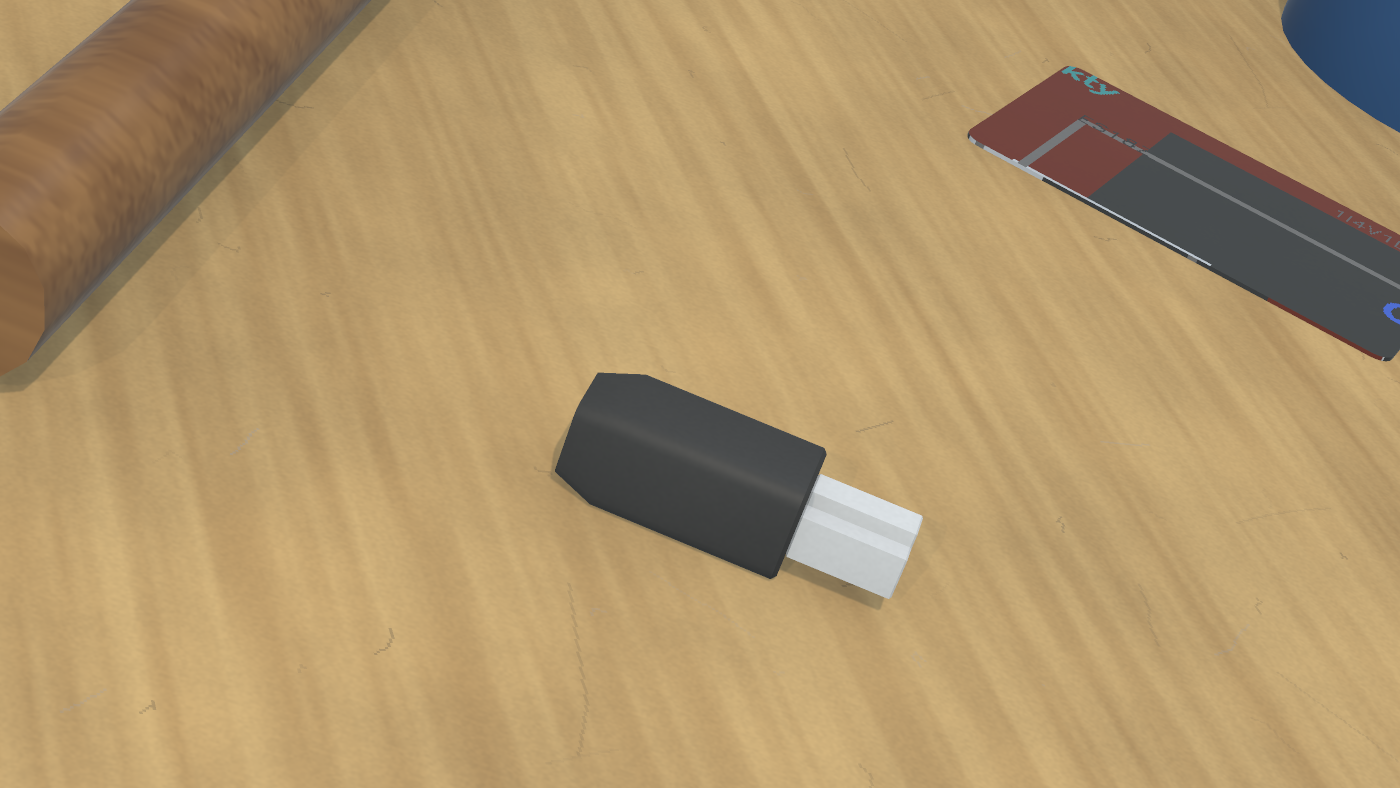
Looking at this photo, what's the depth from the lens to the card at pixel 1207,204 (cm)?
About 51.2 centimeters.

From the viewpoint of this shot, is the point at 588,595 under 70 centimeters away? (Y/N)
Y

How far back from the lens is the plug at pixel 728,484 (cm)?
Around 36.1 centimeters.

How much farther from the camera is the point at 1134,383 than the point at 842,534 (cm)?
The point at 1134,383 sits 8.4 centimeters further back.

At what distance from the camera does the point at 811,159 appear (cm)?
Depth: 47.8 centimeters.

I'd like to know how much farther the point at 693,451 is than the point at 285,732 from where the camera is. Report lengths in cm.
The gap is 4.8 centimeters.

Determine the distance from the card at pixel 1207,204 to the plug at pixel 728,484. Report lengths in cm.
About 18.2 centimeters, straight-line.

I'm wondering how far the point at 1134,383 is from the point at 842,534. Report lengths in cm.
I'd say 10.0 centimeters.

